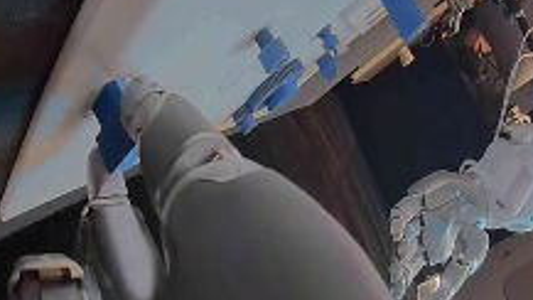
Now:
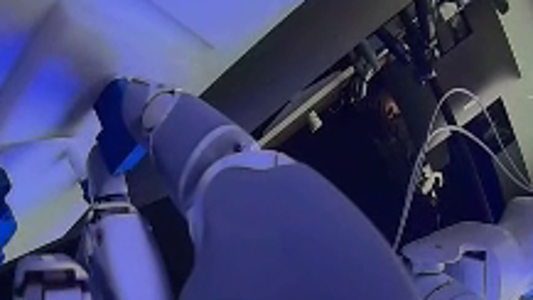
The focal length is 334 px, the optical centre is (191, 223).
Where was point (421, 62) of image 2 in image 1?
[510, 2]
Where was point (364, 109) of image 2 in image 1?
[455, 46]
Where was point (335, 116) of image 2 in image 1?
[426, 51]
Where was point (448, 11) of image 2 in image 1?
out of view
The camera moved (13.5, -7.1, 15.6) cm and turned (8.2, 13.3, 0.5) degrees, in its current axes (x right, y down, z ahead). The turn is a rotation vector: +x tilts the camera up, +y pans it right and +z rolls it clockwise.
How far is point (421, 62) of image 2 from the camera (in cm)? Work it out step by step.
Match in image 1: (510, 2)
Lens distortion: too large to triangulate
Depth ~ 60.7 cm
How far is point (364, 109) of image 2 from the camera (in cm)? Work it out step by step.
Match in image 1: (455, 46)
Lens distortion: too large to triangulate
Depth ~ 185.9 cm
